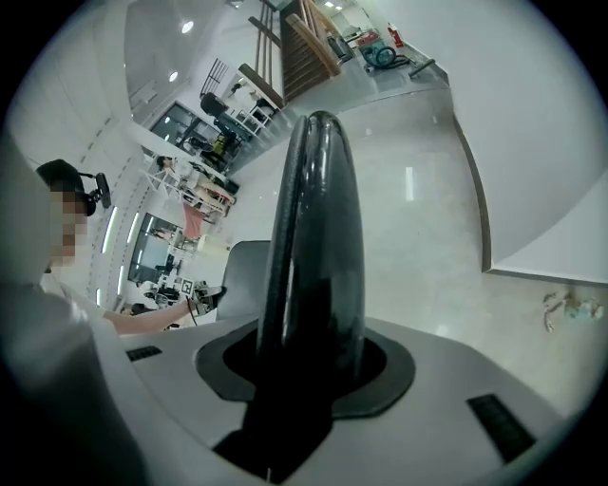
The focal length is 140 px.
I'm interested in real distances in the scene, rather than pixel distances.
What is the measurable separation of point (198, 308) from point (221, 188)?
2986 mm

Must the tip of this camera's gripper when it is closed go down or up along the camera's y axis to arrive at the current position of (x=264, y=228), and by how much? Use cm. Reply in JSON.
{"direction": "up", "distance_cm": 21.1}

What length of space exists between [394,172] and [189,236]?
384.9 centimetres

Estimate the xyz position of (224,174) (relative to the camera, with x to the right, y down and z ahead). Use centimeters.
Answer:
(-197.5, -166.9, 303.4)

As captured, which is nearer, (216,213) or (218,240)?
(218,240)

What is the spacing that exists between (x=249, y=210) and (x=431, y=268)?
2127mm

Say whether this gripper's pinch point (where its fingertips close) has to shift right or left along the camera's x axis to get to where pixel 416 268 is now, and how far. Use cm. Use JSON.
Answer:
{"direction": "right", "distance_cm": 53.9}

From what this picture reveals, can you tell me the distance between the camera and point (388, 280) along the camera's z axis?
0.66m

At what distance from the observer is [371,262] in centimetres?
73.7

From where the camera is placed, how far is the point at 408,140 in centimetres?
78.3

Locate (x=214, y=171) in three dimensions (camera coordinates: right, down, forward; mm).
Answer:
(-1941, -1514, 2560)

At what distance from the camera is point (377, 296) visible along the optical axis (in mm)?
660

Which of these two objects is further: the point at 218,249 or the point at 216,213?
the point at 216,213

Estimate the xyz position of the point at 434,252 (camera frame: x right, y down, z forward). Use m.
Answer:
(0.614, 0.045, 0.549)

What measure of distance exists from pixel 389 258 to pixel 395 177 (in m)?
0.54

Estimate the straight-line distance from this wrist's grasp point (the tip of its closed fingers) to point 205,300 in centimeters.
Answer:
54.2

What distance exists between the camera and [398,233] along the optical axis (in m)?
0.69

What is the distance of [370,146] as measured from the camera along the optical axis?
3.243ft

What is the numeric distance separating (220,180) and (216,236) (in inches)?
47.80

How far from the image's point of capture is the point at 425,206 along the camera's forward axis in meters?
0.63

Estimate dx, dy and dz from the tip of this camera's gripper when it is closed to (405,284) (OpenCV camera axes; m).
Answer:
(0.484, 0.148, 0.489)

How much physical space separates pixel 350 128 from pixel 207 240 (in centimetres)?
206.5

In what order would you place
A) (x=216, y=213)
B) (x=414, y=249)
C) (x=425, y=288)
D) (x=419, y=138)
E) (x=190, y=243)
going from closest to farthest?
(x=425, y=288) < (x=414, y=249) < (x=419, y=138) < (x=216, y=213) < (x=190, y=243)

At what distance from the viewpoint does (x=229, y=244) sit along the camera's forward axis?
6.781 ft

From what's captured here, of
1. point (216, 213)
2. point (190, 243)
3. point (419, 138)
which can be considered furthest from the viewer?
point (190, 243)

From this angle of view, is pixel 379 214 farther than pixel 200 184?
No

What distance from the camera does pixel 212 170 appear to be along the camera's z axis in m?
2.53
